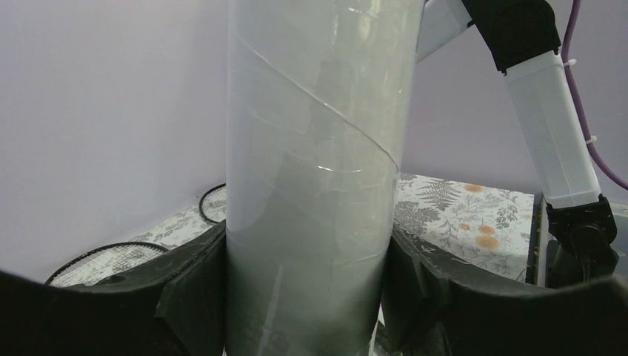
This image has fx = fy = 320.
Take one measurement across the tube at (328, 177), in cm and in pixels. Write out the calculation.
True size ≈ 5.1 cm
Edge pixels: (227, 176), (397, 179)
Size in the image = √((397 − 227)² + (179 − 176)²) = 170 px
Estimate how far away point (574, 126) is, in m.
0.37
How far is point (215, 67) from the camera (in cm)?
79.4
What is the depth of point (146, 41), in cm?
64.5
